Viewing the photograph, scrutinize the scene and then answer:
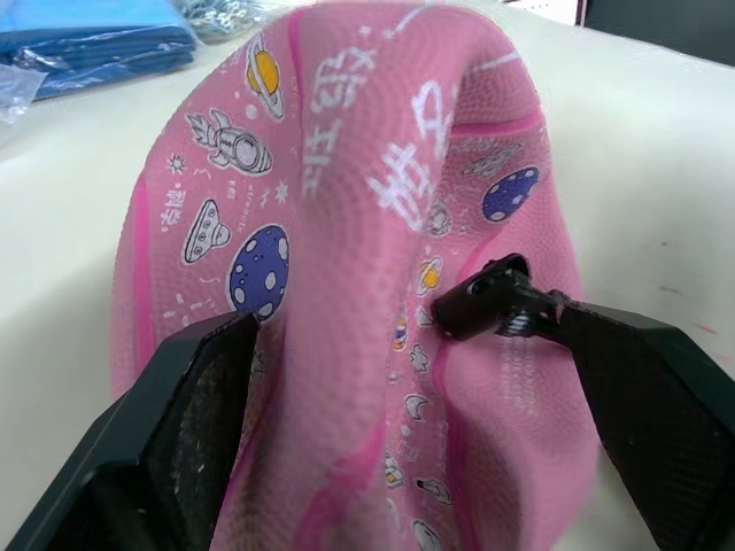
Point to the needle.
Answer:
(488, 302)

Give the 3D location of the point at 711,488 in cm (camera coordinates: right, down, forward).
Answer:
(4.5, 2.8, 5.9)

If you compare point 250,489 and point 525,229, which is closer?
point 250,489

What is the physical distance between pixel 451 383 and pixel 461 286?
0.027 meters

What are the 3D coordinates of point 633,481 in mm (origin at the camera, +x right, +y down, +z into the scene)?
(45, 35, 76)

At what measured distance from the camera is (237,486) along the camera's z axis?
0.078m

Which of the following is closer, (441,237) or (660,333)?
(660,333)

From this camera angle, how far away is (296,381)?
65 mm

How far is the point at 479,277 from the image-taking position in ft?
0.393

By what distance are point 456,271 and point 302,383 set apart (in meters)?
0.086

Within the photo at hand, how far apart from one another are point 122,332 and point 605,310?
0.105m

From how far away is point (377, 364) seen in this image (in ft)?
0.205

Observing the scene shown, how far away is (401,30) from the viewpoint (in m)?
0.069

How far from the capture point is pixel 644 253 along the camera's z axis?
11.29 inches

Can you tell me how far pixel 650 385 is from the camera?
71 millimetres

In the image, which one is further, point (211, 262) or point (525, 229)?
point (525, 229)

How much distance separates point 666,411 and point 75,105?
46.1 cm

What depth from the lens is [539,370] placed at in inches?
4.69
